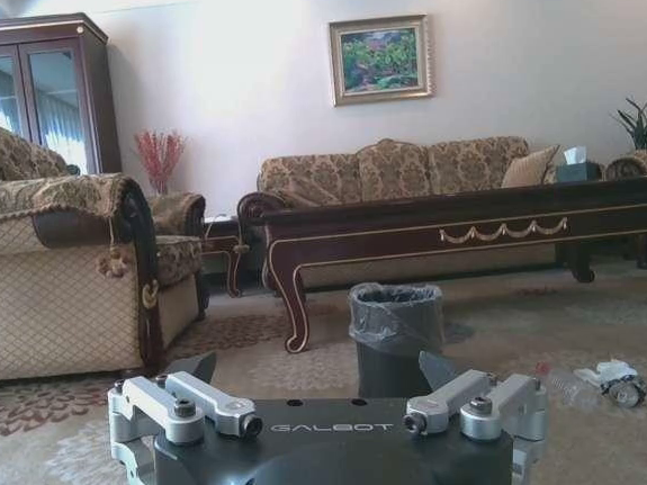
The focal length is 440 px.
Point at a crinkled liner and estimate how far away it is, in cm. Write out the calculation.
Position in the image: (396, 320)
Edge pixels: (351, 319), (442, 321)
Size in the image = √((442 − 351)² + (321 − 319)²) = 91 px
Real size ≈ 21.7 cm
Distance = focal length × real size / size in the image = 440 × 21.7 / 91 = 104.9 cm
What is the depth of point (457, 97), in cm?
358.4
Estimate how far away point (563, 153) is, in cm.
340.3
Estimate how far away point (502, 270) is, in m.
2.758
